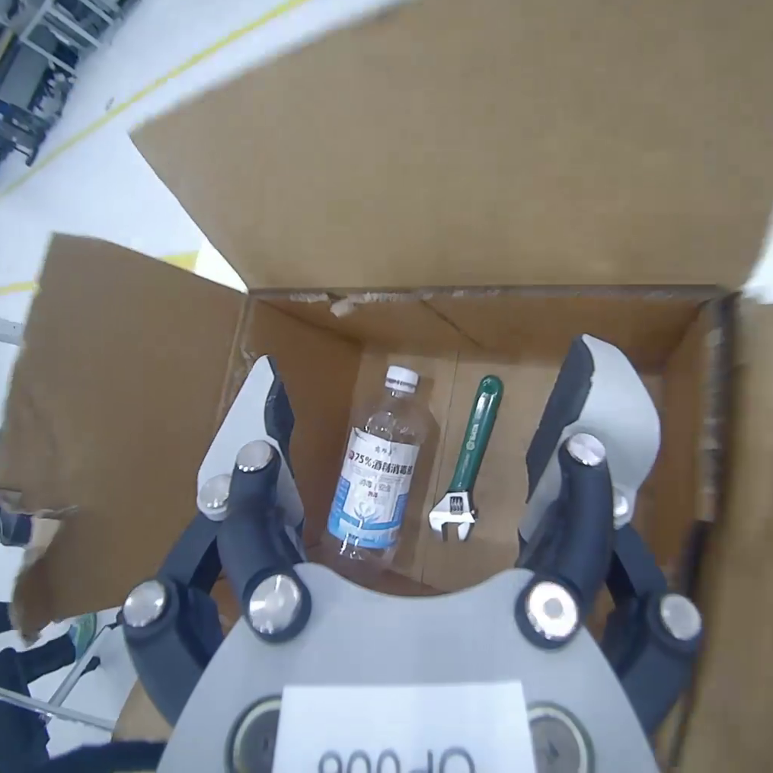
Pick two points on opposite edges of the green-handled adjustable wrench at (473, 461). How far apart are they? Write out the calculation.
Real size ≈ 14.9 cm
Edge pixels: (444, 538), (503, 386)
Size in pixels = sqrt((503 - 444)^2 + (538 - 386)^2) = 163 px
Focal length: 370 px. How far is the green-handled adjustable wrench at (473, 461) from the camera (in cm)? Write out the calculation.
Distance = focal length * real size / size in pixels = 370 * 14.9 / 163 = 33.8 cm
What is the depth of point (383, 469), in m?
0.313
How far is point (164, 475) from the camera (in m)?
0.244
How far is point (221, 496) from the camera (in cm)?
8.5
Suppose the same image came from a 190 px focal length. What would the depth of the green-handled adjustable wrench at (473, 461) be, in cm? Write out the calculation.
Distance = focal length * real size / size in pixels = 190 * 14.9 / 163 = 17.4 cm
